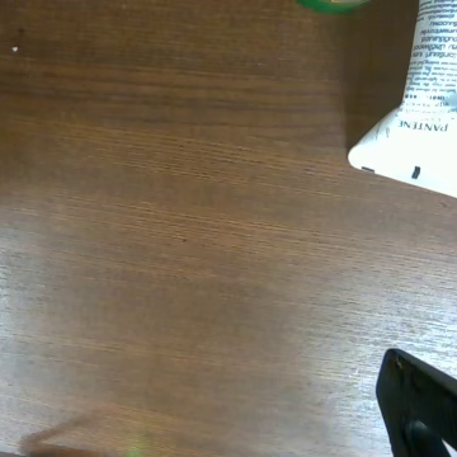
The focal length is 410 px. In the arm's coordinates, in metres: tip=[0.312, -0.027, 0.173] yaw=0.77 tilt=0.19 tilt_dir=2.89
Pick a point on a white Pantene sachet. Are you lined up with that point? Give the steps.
White Pantene sachet: at (428, 146)
Spot straight below the gripper: (204, 200)
Error right in the picture ≈ 0.113 m
Error up in the picture ≈ 0.041 m
Picture right, in the arm's axes = (cos(yaw), sin(yaw)) = (cos(0.77), sin(0.77)) = (0.718, 0.696)
Picture up, in the arm's axes = (-sin(yaw), cos(yaw)) = (-0.696, 0.718)
Move = error right * picture right + error up * picture up = 0.113 * (0.718, 0.696) + 0.041 * (-0.696, 0.718) = (0.053, 0.108) m
Target = tip + move = (0.312, -0.027) + (0.053, 0.108) = (0.365, 0.081) m
Length of the move = sqrt(0.053^2 + 0.108^2) = 0.120 m
Lined up (within 0.02 m)? 0.120 >= 0.02, so no
